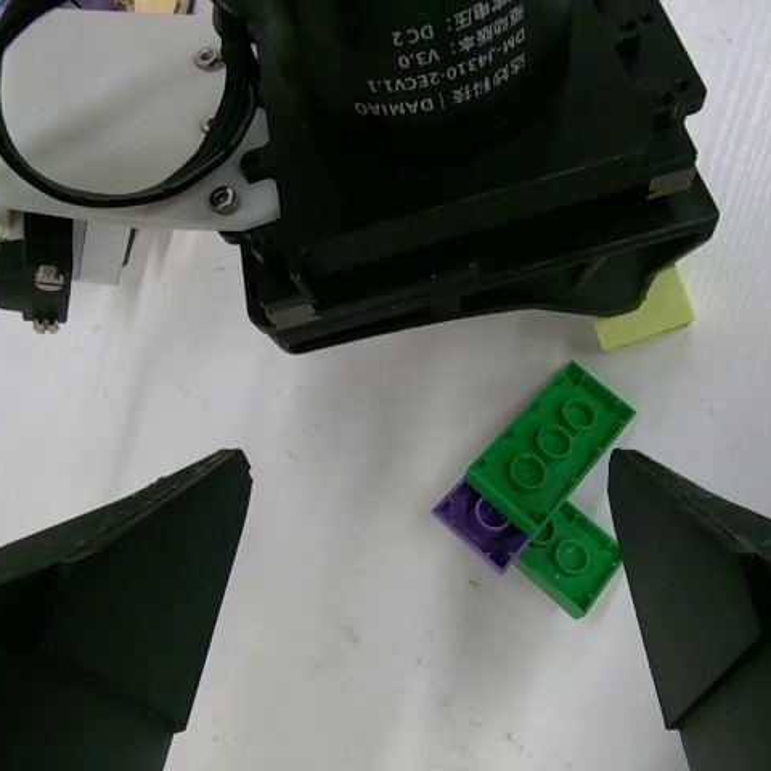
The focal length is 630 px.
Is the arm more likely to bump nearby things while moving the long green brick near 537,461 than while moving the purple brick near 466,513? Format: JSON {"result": "yes"}
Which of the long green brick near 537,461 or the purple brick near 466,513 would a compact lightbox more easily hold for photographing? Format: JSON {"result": "the purple brick"}
